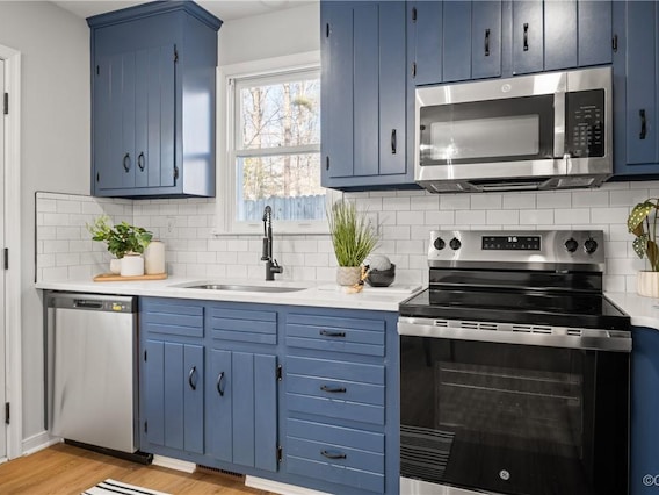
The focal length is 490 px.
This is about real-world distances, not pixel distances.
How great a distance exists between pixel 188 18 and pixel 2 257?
1726 millimetres

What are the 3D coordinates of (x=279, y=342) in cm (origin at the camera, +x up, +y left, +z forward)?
(-44, 23, 229)

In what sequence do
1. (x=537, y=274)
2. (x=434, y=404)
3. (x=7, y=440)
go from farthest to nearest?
(x=7, y=440)
(x=537, y=274)
(x=434, y=404)

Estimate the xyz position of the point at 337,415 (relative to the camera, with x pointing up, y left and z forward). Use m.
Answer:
(-0.73, -0.03, 2.17)

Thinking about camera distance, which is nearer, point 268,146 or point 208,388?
point 208,388

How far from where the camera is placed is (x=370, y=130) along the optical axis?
2.45 metres

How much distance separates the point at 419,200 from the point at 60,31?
7.93ft

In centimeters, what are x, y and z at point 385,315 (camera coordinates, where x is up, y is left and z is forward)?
(-28, -24, 207)

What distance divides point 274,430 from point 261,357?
342mm

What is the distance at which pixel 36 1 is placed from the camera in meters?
2.93

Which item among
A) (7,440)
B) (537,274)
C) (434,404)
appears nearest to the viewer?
(434,404)

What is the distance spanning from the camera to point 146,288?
8.47 ft

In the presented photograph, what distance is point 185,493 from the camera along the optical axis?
239 centimetres

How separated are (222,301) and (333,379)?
0.67 m

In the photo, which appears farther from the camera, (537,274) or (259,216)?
(259,216)

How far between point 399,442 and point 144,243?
1975 millimetres

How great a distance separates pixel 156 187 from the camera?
306 centimetres

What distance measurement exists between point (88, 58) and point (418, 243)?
2.45 meters

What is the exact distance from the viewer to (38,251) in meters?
2.94

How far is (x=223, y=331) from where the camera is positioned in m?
2.41

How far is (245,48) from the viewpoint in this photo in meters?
3.16

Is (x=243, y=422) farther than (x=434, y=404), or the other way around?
(x=243, y=422)

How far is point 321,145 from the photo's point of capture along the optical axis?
256cm
